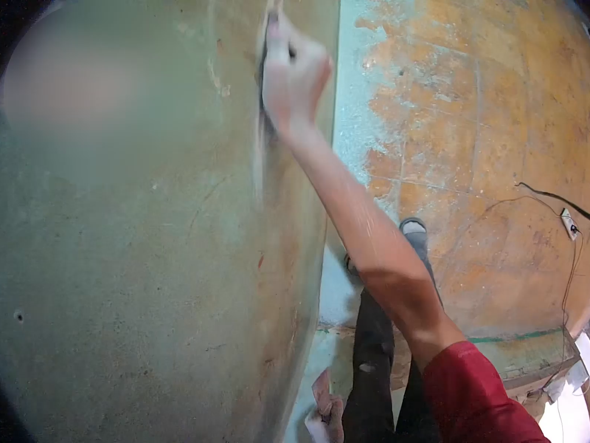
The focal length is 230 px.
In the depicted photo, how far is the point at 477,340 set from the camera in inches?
34.77

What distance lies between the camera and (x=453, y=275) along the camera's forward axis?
0.856 meters

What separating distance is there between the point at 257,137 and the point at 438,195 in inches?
32.41

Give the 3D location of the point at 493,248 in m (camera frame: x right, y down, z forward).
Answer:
(0.945, 0.117, 0.765)

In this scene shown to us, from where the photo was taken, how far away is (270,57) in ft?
0.578

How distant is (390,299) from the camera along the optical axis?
233 mm

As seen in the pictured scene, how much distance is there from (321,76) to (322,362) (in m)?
1.047

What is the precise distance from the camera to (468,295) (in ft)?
2.833

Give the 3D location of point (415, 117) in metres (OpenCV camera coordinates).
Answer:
(0.440, -0.399, 0.698)

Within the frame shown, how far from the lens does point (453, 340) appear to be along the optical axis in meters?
0.163

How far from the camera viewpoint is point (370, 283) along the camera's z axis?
243 mm

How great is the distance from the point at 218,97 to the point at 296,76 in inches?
3.18

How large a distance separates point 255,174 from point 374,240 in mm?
141

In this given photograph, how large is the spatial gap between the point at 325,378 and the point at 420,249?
0.652 metres

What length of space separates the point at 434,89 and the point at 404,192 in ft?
1.460

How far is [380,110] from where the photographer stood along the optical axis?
72.8 centimetres

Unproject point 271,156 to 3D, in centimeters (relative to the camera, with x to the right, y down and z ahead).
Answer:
(-2.9, -7.7, 25.8)

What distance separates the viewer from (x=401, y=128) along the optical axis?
73.3 cm

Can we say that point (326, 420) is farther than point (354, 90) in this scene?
No
